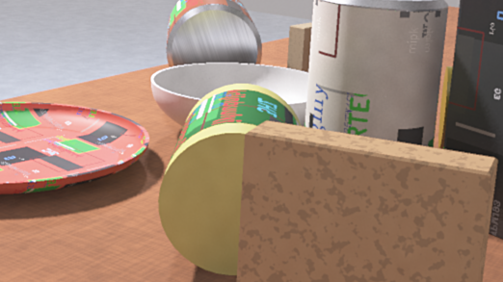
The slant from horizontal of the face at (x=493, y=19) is 90 degrees.
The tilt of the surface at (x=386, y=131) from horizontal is 90 degrees.
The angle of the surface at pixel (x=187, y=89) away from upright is 36 degrees.
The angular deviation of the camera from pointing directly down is 73 degrees.
